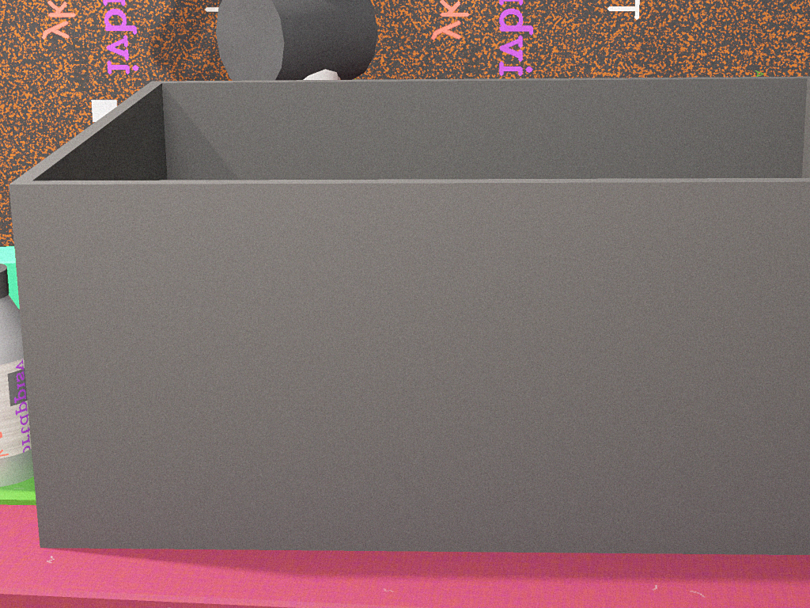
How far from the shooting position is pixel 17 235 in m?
0.701

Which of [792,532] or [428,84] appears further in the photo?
[428,84]

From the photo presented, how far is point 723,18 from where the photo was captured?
1355 millimetres

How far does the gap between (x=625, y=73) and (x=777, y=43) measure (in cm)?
12.9

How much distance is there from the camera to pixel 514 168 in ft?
3.205

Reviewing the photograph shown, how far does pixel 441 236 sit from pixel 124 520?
0.647 ft

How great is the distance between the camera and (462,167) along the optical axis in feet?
3.210

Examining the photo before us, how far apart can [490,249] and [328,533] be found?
151mm

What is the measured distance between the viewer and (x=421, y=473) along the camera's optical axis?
721mm

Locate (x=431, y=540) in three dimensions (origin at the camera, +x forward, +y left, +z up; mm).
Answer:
(730, -12, -107)

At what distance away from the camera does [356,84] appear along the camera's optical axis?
3.175ft

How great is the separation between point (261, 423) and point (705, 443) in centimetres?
19.6

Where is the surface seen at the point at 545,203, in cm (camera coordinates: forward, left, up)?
(68.4, -5.9, 4.3)

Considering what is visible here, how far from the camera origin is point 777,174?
969 millimetres

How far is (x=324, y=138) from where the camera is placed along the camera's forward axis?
0.978m

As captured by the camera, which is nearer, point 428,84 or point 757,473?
point 757,473

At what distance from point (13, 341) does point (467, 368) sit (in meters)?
0.236

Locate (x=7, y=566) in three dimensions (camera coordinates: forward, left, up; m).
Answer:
(0.724, 0.178, -0.117)

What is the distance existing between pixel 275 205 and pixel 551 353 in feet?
0.445

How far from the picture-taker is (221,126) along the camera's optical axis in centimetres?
97.9
